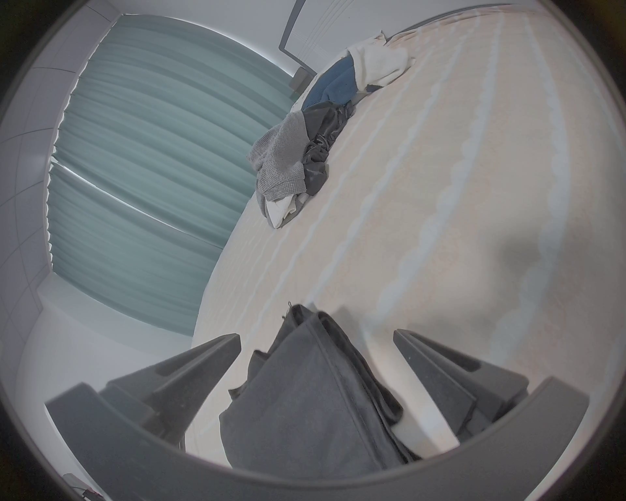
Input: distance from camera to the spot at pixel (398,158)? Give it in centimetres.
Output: approx. 15.7 cm
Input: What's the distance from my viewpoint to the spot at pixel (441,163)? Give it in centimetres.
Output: approx. 11.4 cm
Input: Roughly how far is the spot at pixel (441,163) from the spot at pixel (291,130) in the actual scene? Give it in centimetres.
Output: approx. 26.8 cm
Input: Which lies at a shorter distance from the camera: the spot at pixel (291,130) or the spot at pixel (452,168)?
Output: the spot at pixel (452,168)
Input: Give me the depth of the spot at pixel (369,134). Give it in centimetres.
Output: approx. 22.4 cm
